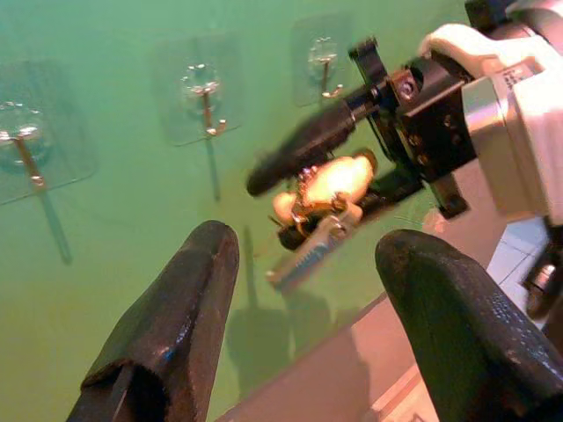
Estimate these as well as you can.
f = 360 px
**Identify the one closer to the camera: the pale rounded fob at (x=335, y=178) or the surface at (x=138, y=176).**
pale rounded fob at (x=335, y=178)

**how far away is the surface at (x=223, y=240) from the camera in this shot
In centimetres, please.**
8.7

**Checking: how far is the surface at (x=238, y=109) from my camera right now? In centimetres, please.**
21.9

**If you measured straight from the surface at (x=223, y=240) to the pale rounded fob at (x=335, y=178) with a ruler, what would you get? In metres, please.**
0.081

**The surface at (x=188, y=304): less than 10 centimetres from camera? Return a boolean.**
true

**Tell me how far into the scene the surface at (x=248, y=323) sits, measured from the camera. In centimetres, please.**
32.9

